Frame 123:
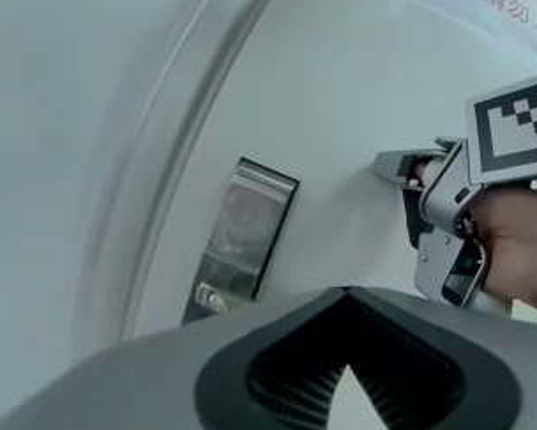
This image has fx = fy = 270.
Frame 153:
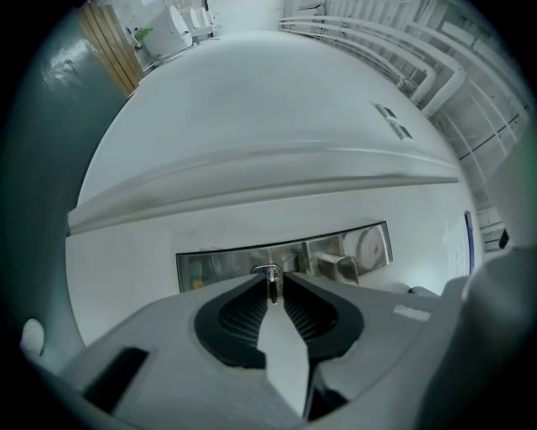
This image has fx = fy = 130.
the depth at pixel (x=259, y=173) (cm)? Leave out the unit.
19.6
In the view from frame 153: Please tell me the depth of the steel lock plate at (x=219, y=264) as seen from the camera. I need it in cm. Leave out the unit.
14.2
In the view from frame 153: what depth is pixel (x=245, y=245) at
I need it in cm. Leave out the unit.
15.4
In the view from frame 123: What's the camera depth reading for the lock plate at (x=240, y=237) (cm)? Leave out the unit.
29.5
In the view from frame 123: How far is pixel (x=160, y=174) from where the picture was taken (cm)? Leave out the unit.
32.9
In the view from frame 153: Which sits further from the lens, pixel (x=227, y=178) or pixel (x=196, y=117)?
pixel (x=196, y=117)
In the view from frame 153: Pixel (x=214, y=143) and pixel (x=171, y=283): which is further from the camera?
pixel (x=214, y=143)
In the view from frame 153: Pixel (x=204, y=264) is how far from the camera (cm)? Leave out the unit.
14.2
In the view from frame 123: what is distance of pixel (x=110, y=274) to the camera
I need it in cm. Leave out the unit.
36.1
